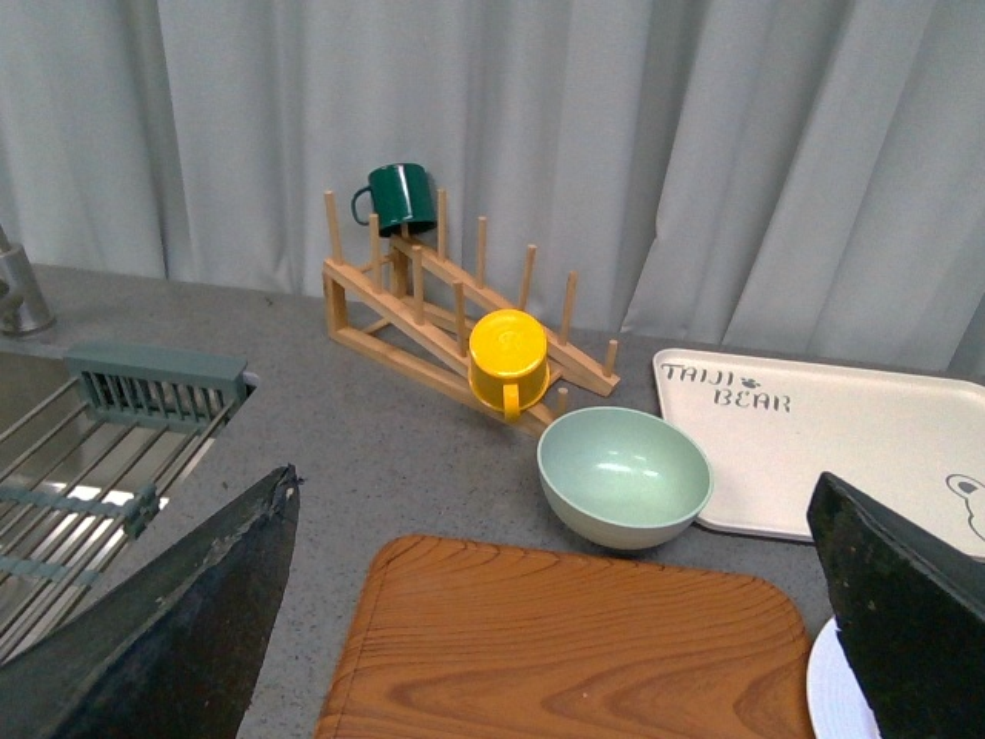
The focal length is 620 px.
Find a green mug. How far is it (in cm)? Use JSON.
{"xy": [400, 194], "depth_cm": 69.3}
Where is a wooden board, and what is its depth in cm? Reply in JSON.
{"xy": [560, 645], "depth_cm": 39.6}
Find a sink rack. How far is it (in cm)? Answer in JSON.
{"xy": [93, 462], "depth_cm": 62.8}
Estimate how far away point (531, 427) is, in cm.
59.1
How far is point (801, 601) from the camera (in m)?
0.451
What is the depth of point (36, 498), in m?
0.578
